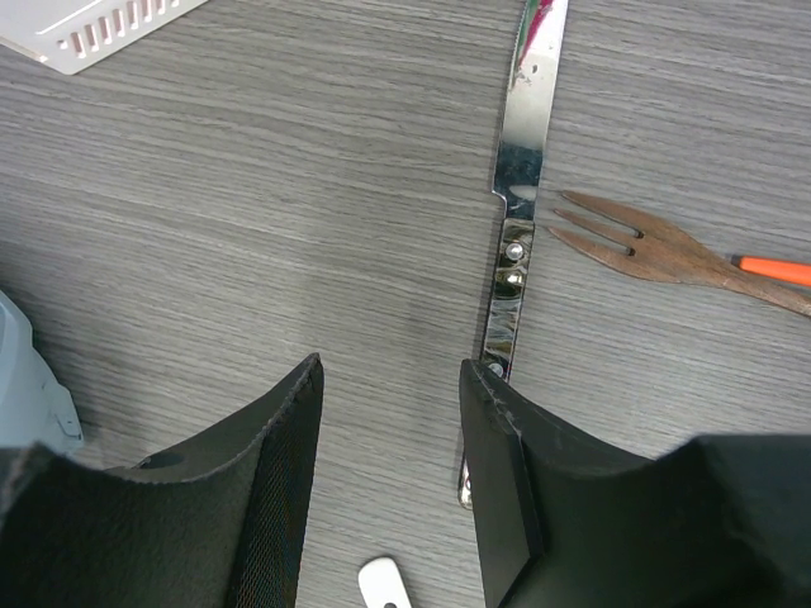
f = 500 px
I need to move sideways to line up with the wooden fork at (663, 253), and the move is 9.8 centimetres right.
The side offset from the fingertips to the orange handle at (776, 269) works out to 13.8 centimetres right.
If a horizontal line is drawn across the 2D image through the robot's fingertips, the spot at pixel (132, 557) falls below it.
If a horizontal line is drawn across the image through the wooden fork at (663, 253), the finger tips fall below it.
